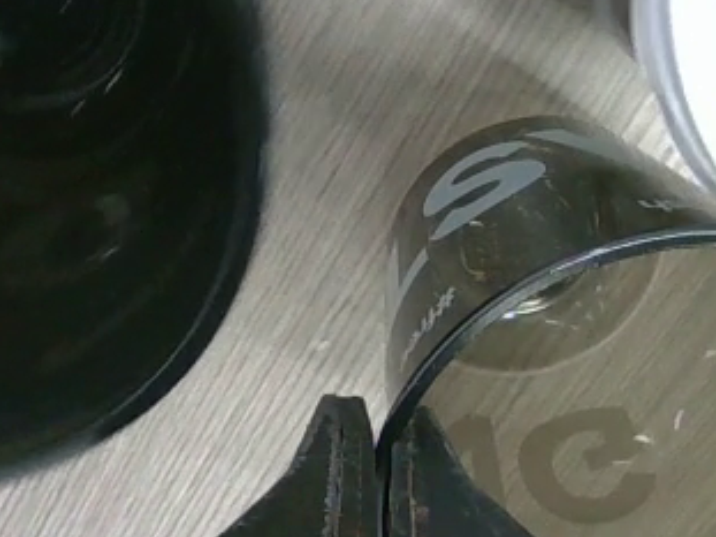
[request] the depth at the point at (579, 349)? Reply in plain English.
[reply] Relative to the camera, the point at (579, 349) sits at a depth of 15.8 centimetres.
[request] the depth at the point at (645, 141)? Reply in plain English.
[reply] Relative to the camera, the point at (645, 141) sits at a depth of 20.9 centimetres.
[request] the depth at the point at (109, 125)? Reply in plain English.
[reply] Relative to the camera, the point at (109, 125) sits at a depth of 17.2 centimetres.
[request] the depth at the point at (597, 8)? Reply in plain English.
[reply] Relative to the camera, the point at (597, 8) sits at a depth of 19.4 centimetres.
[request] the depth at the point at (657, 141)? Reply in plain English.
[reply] Relative to the camera, the point at (657, 141) sits at a depth of 21.0 centimetres.
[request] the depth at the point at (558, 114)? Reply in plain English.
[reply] Relative to the camera, the point at (558, 114) sits at a depth of 20.5 centimetres.
